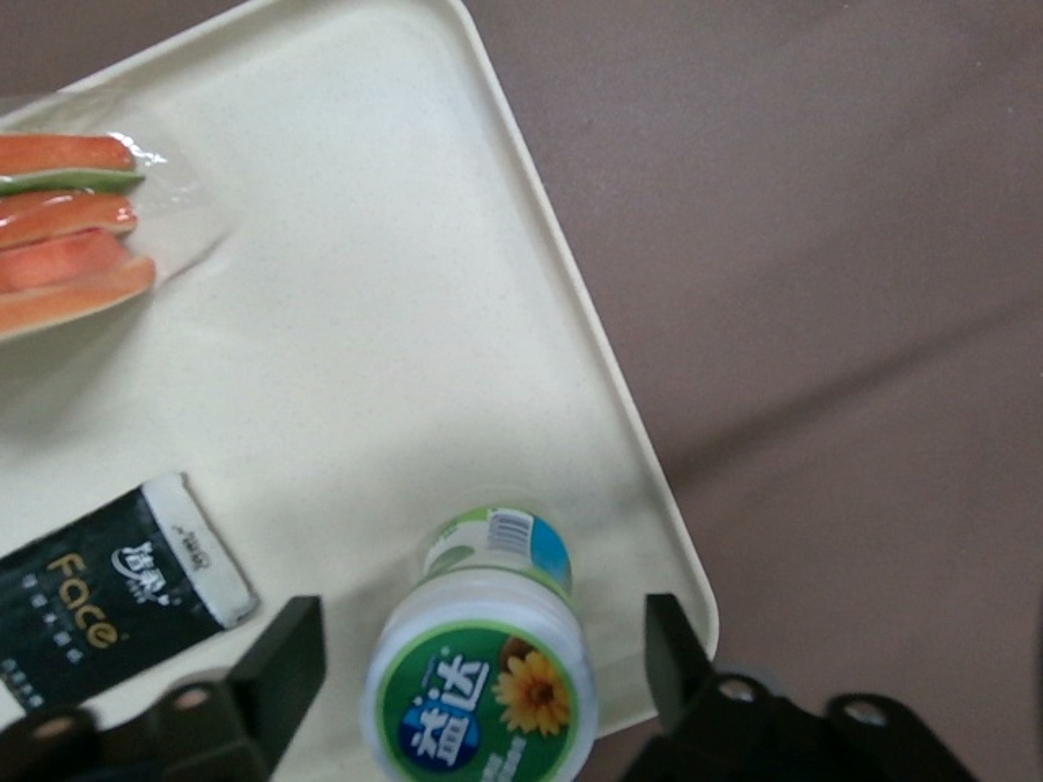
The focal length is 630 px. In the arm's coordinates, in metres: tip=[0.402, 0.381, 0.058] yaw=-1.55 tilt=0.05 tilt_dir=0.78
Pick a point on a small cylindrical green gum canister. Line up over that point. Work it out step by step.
Small cylindrical green gum canister: at (483, 660)
Spot straight below the gripper: (489, 607)
Offset right in the picture ≈ 0.000 m
Offset up in the picture ≈ -0.005 m
Picture right, in the arm's axes = (cos(yaw), sin(yaw)) = (cos(-1.55), sin(-1.55)) = (0.021, -1.000)
Picture up, in the arm's axes = (-sin(yaw), cos(yaw)) = (1.000, 0.021)
Move = offset right * picture right + offset up * picture up = 0.000 * (0.021, -1.000) + (-0.005) * (1.000, 0.021) = (-0.005, 0.000) m
Target = tip + move = (0.402, 0.381) + (-0.005, 0.000) = (0.397, 0.381) m
Length of the move = sqrt((-0.005)^2 + 0.000^2) = 0.005 m
Lined up already (within 0.02 m)? 0.005 < 0.02, so yes
